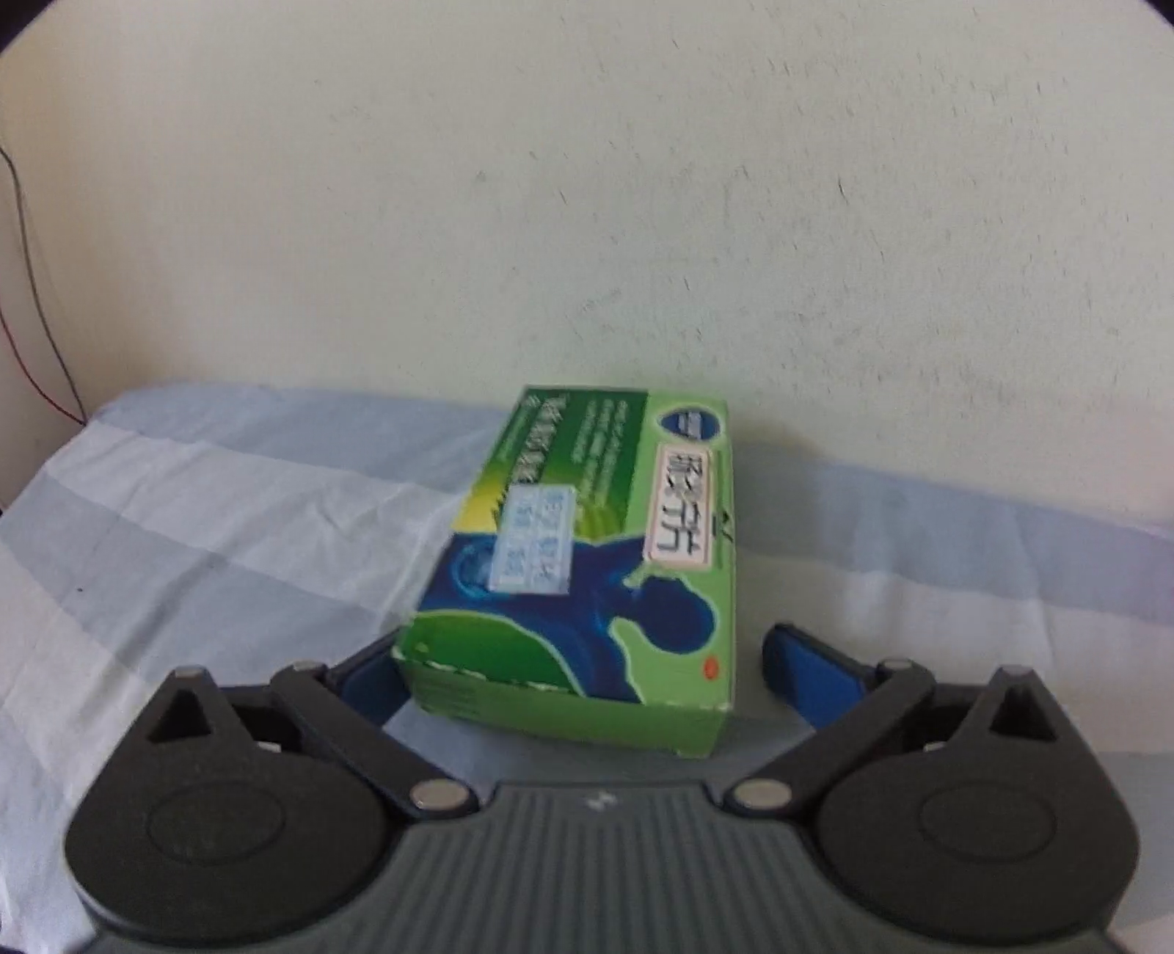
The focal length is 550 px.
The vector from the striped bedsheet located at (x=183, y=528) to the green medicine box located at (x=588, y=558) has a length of 7.6 in.
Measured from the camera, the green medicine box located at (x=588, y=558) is 5.6 in away.
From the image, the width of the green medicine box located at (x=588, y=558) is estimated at 3.1 in.
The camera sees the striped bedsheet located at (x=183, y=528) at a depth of 7.6 in.
